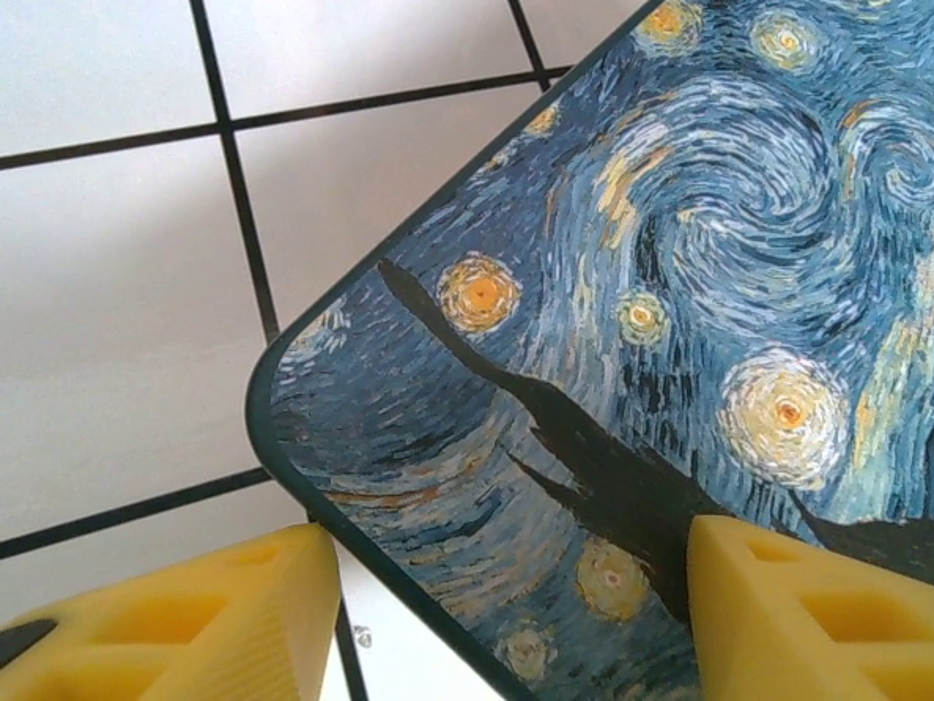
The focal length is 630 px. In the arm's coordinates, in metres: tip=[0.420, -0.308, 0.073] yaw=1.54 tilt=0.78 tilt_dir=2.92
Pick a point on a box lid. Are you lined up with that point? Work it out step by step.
Box lid: pixel (709, 260)
Going straight down, the gripper lands at: (510, 553)
Error right in the image ~ 0.034 m
Error up in the image ~ 0.048 m
Image right, in the arm's axes = (cos(yaw), sin(yaw)) = (cos(1.54), sin(1.54)) = (0.031, 1.000)
Image up, in the arm's axes = (-sin(yaw), cos(yaw)) = (-1.000, 0.031)
Move = error right * image right + error up * image up = 0.034 * (0.031, 1.000) + 0.048 * (-1.000, 0.031) = (-0.047, 0.035) m
Goal = tip + move = (0.420, -0.308) + (-0.047, 0.035) = (0.373, -0.273) m
Distance to move = sqrt((-0.047)**2 + 0.035**2) = 0.059 m
Lined up (within 0.02 m)? 0.059 >= 0.02, so no
